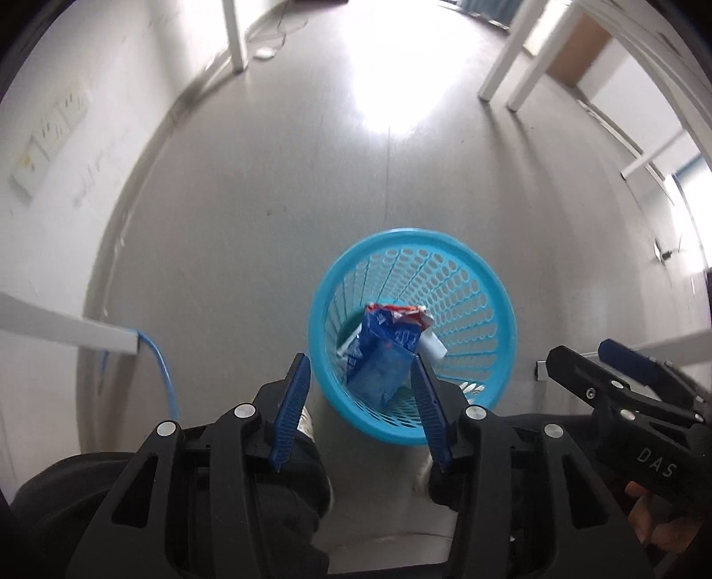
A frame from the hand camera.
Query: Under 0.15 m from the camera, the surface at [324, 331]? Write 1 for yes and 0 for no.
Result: 0
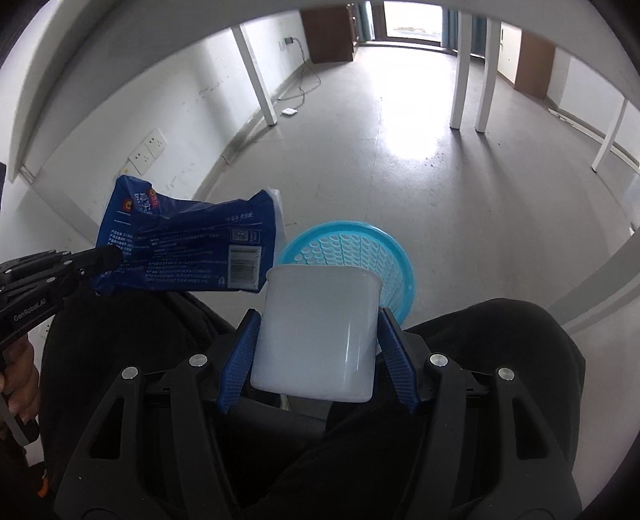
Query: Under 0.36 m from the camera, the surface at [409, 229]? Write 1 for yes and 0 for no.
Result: 0
